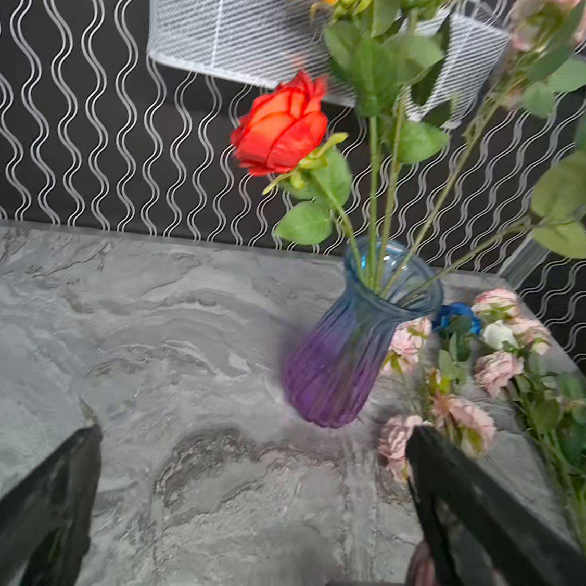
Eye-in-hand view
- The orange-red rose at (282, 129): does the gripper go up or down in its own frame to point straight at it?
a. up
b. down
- a
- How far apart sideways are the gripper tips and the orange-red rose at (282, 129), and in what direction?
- 1.6 centimeters right
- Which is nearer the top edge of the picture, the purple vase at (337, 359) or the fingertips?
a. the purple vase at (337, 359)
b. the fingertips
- a
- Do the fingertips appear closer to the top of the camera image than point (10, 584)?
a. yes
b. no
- a
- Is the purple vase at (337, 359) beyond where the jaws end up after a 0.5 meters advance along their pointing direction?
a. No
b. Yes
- a
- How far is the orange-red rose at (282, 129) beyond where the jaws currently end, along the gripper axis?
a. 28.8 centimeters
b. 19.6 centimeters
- b
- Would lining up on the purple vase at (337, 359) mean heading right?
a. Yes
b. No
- a
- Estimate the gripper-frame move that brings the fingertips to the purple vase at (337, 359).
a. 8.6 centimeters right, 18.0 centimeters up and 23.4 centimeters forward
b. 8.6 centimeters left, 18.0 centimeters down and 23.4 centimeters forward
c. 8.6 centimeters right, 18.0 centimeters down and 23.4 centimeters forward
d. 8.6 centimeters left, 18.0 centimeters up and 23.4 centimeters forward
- c
